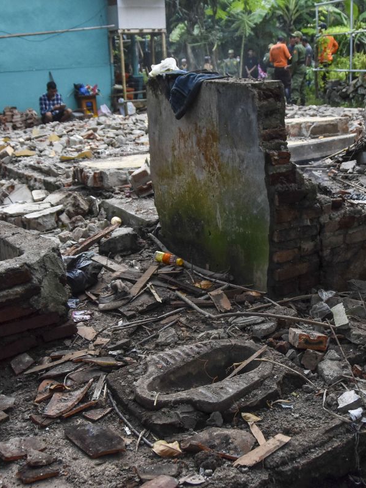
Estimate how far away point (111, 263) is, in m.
5.078
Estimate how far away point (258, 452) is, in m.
2.629
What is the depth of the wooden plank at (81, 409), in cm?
306.6
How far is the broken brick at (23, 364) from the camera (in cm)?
349.2
